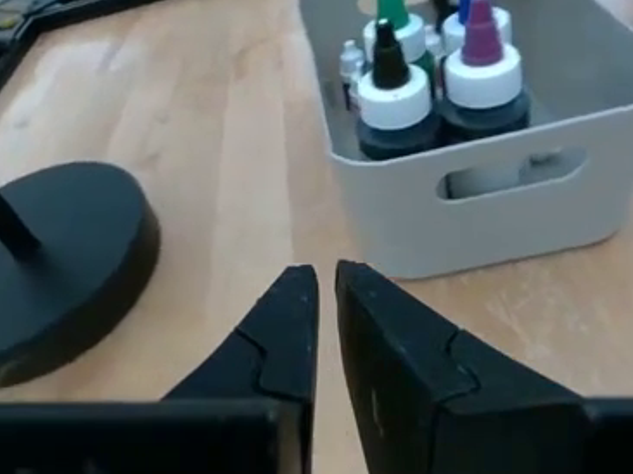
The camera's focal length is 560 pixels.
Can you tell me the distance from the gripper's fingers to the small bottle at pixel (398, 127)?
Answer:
4.8 inches
